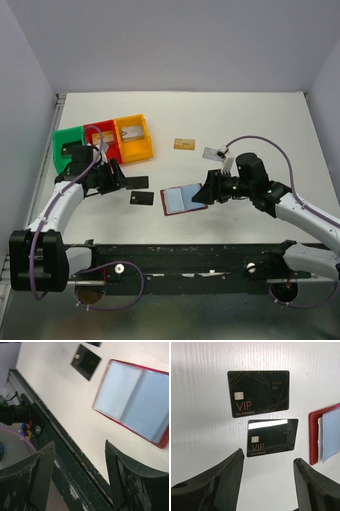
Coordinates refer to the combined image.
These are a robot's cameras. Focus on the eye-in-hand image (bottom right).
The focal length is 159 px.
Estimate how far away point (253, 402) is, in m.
0.20
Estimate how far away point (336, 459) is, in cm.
35.3
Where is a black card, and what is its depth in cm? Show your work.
Location: (258, 394)
Opposite edges: (258, 371), (258, 414)
Span in pixels = 414 − 371 = 43 px
Real span ≈ 5.3 cm
Depth = focal length × real span / span in pixels = 159 × 5.3 / 43 = 19.6 cm
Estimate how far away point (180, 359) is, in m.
0.15
